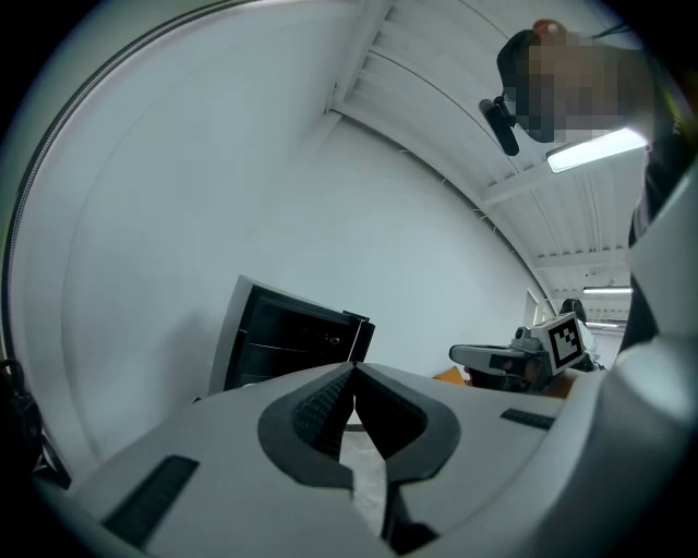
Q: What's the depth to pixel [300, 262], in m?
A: 1.119 m.
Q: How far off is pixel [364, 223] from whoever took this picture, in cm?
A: 129.5 cm.
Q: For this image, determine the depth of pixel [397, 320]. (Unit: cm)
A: 135.0 cm.
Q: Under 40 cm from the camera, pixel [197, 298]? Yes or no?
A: No.
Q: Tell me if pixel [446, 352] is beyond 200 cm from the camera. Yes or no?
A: No.
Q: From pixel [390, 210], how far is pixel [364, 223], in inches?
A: 12.0 in.
